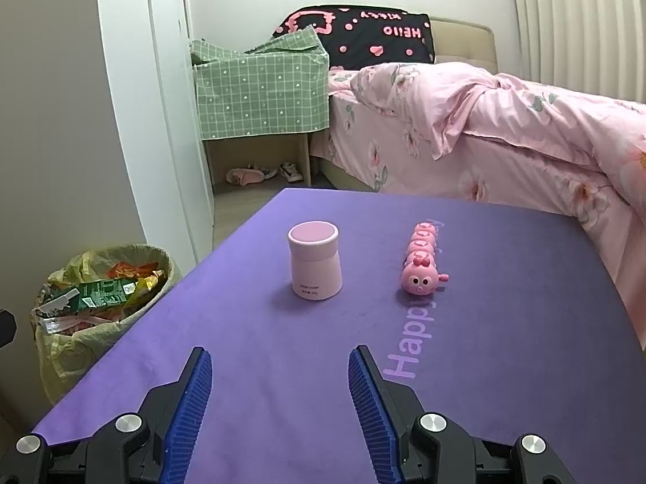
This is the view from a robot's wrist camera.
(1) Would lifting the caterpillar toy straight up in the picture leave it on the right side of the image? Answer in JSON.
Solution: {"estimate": "yes"}
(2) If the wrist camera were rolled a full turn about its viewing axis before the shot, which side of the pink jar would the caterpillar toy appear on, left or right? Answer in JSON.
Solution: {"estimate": "right"}
